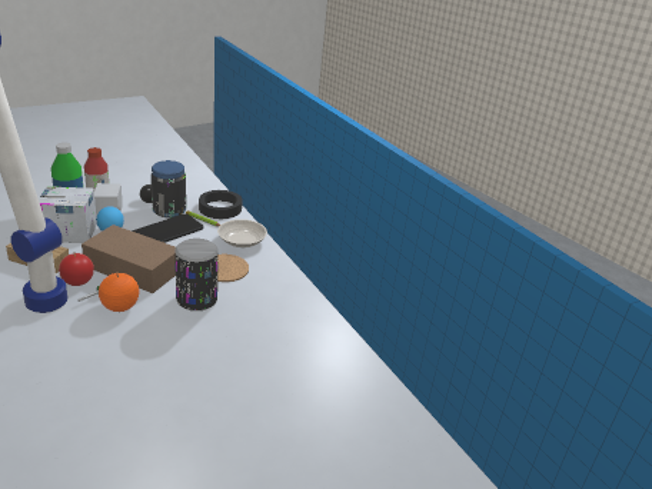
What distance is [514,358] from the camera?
115.6 cm

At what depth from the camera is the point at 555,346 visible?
3.511ft

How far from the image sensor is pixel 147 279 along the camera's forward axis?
3.658ft

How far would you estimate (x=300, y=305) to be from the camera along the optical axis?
3.762 ft

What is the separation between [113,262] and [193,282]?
18.4cm

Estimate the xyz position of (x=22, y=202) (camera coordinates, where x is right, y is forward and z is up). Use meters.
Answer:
(-0.479, 0.959, 0.067)

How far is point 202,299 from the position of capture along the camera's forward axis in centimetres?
108.4

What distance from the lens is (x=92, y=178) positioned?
1360 mm

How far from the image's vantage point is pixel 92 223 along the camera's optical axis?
1.272m

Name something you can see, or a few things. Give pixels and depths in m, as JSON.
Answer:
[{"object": "jar", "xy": [168, 189], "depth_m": 1.331}, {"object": "block", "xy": [107, 196], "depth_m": 1.316}, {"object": "phone", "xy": [170, 228], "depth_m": 1.319}, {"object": "bowl", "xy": [242, 232], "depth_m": 1.340}]

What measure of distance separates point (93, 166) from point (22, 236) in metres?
0.411

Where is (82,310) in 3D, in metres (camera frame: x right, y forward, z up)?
(-0.422, 1.062, -0.115)

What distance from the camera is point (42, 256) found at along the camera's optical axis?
100.5 centimetres

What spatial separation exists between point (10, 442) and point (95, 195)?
2.076 ft
